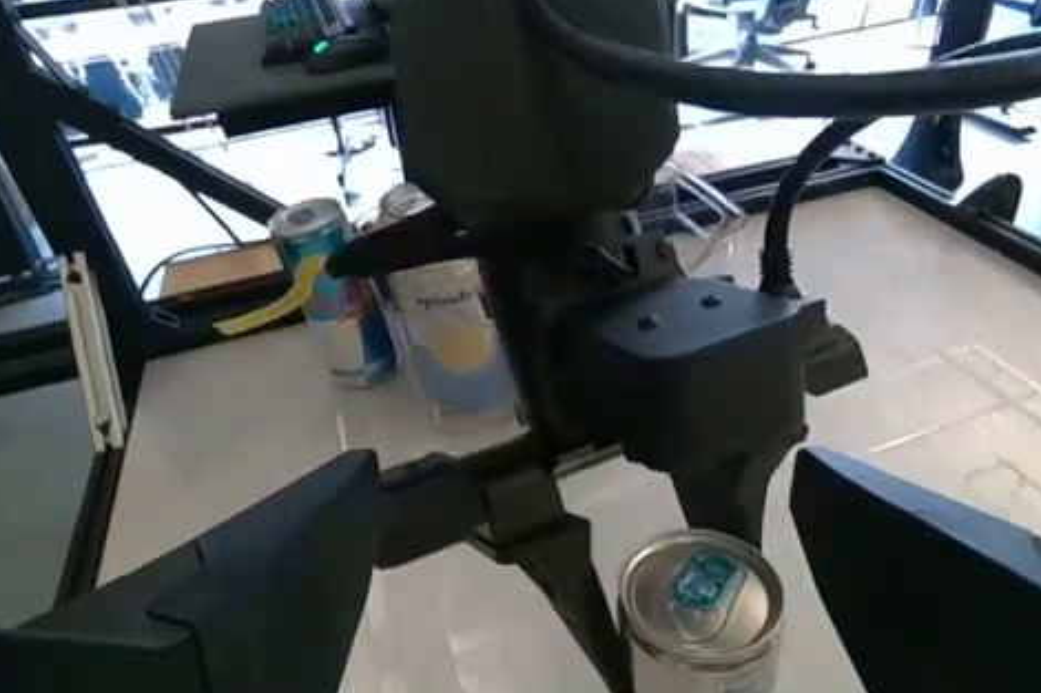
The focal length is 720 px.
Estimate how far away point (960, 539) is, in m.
0.073
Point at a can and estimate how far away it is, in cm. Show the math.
Position in the image: (698, 585)
Edge pixels: (625, 640), (778, 640)
Apparent size = 778 − 625 = 153 px
True size ≈ 4.6 cm
Distance from the camera = focal length × true size ÷ apparent size = 720 × 4.6 ÷ 153 = 21.6 cm
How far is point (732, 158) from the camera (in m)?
0.804
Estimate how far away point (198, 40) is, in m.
1.315
